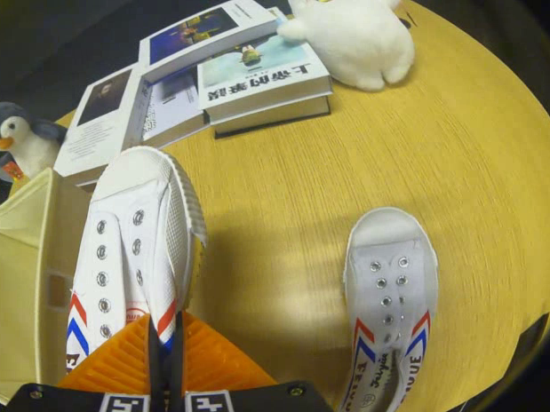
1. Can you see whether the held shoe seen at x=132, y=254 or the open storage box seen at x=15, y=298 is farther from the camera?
The open storage box is further away.
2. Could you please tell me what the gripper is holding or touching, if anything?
The gripper is touching the white shoe on the left, and appears to be holding it.
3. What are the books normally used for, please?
Reading.
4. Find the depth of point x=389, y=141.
Approximately 335 mm.
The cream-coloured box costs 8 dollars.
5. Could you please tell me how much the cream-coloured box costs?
The cream-coloured box costs 8 dollars.
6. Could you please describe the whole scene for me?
A pair of white canvas shoes with red and blue stripes is on a round, light wooden table, with a gripper's orange fingers at the left shoe. Several books are near the back of the table, with a white plush toy and a penguin plush toy nearby. A cream-coloured open box is at the left edge.
